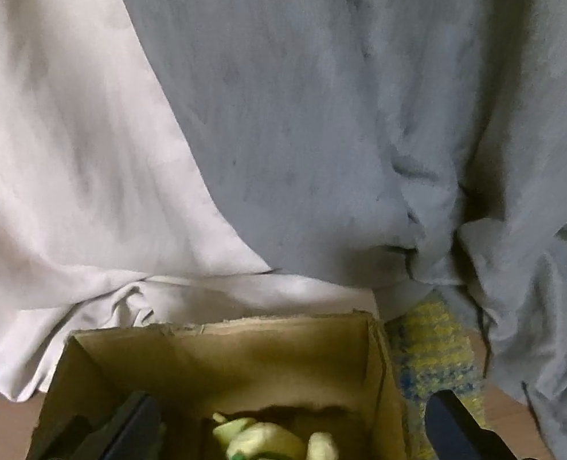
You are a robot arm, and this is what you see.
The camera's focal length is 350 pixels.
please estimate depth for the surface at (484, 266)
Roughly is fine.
23 cm

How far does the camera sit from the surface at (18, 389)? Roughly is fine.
34 cm

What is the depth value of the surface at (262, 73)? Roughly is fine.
21 cm

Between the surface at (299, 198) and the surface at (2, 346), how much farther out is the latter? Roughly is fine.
5 cm

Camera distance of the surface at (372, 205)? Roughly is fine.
25 cm

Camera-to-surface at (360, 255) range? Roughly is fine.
30 cm

